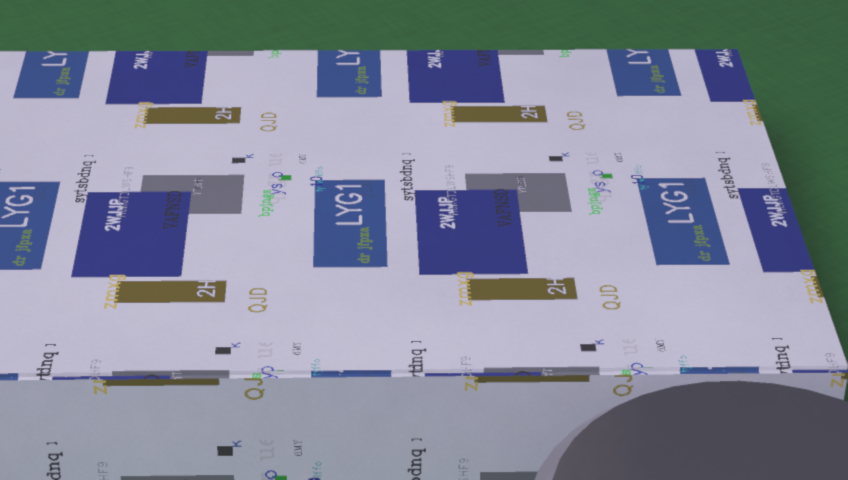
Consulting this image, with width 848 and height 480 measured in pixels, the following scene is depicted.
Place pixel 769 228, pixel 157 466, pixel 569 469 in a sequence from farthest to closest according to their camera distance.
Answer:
1. pixel 769 228
2. pixel 157 466
3. pixel 569 469

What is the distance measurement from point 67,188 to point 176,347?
6.7 centimetres

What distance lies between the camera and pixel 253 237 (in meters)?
0.437

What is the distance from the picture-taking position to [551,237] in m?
0.439

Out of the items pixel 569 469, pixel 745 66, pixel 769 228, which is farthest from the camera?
pixel 745 66

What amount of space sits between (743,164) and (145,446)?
0.156 metres

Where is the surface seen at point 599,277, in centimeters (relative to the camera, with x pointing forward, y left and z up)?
(42.6, -3.7, -0.8)

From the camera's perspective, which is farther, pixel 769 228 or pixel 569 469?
pixel 769 228

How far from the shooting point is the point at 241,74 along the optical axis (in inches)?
19.60

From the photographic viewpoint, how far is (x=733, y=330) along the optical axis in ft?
1.347

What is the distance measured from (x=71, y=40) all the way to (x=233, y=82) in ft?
0.344

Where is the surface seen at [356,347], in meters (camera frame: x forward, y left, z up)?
(0.404, 0.014, -0.022)

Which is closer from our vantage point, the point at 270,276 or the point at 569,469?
the point at 569,469

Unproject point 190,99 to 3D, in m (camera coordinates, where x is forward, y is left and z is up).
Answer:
(0.487, 0.057, 0.034)

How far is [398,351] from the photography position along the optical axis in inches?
15.86

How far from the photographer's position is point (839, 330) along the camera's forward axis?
1.534 feet

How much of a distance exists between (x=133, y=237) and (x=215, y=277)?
24 millimetres

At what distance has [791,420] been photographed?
0.383m

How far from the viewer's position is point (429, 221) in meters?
0.443

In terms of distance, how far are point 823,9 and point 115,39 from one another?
8.34 inches

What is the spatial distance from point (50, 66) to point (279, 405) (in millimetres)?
141

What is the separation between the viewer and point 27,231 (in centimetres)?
43.7
